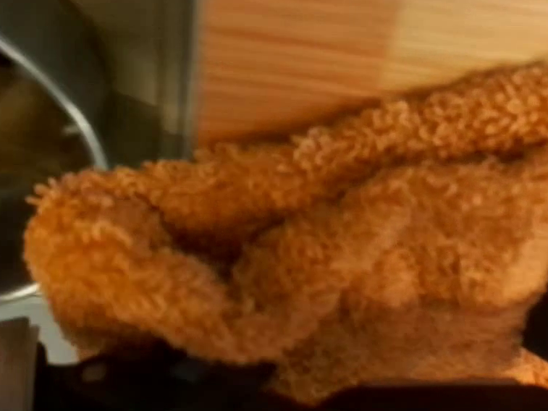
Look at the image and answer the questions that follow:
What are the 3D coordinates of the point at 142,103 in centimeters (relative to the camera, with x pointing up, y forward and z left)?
(3.6, 19.1, 4.7)

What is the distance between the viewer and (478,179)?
9.9 cm

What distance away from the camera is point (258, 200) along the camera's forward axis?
0.103 m

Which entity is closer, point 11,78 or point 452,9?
point 452,9

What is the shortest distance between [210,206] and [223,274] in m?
0.014

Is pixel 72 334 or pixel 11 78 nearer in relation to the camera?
pixel 72 334

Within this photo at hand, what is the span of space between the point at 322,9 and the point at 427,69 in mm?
25

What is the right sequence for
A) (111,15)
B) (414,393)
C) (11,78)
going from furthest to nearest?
(111,15) → (11,78) → (414,393)

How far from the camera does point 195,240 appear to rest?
0.349 ft

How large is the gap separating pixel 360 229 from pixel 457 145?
0.027 m

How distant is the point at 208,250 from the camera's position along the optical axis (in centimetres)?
10.9

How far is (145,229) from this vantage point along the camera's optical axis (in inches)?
3.90

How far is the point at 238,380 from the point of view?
0.090m

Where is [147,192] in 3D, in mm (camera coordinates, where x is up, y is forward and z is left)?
(2, 102, 24)

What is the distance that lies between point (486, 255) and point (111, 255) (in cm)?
7.1

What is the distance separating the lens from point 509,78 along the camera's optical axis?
103 millimetres

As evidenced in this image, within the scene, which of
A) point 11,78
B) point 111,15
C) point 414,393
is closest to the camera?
point 414,393

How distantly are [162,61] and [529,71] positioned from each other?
0.398 feet

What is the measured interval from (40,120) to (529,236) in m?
0.136

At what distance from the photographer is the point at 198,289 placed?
0.313 ft

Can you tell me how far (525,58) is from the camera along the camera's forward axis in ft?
0.349

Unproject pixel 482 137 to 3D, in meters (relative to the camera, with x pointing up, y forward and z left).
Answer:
(0.013, 0.103, -0.041)

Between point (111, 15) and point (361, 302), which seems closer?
point (361, 302)
